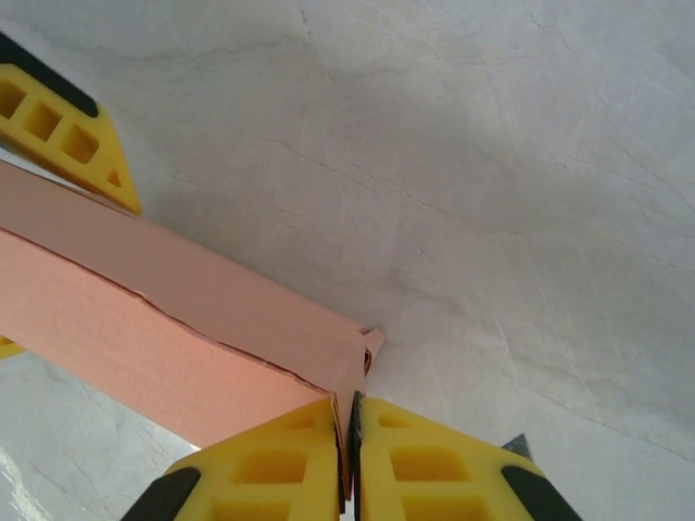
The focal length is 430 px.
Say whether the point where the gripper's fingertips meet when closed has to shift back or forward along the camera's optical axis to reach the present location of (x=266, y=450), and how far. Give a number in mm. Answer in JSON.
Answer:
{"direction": "back", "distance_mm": 23}

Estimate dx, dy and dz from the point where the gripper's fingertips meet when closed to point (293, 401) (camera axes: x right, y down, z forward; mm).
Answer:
(-12, -5, 1)

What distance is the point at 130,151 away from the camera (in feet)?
0.821

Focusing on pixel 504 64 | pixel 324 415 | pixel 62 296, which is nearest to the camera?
pixel 324 415

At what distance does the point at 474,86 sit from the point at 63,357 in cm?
20.5

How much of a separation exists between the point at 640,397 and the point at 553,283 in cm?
5.8

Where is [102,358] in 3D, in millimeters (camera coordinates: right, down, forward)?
(-60, 24, 107)

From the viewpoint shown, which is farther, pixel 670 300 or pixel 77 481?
pixel 77 481

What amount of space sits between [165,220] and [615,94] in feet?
0.776

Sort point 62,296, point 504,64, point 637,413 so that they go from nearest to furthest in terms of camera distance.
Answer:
point 62,296 → point 637,413 → point 504,64

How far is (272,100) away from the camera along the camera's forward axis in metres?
0.235

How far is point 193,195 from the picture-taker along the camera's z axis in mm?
237

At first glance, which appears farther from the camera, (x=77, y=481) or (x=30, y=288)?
(x=77, y=481)

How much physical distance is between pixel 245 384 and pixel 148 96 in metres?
0.223

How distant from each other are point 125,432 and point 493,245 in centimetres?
21.2

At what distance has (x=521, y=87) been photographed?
20.6 centimetres

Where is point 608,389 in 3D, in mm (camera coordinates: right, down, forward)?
(114, 54, 181)

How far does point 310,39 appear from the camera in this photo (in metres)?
0.235

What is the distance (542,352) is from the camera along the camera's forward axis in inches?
7.41

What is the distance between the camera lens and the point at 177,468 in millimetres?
63

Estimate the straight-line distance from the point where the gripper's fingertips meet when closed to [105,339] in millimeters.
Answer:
63

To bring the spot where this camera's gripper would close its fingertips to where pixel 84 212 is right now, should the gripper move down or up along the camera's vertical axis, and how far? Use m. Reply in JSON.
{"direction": "up", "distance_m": 0.049}

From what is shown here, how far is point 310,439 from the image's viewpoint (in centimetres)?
7.2

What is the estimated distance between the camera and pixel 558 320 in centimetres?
18.8

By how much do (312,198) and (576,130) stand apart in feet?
0.428

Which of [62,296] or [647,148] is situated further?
[647,148]

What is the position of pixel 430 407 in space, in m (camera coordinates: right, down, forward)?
(0.040, 0.067, 0.195)
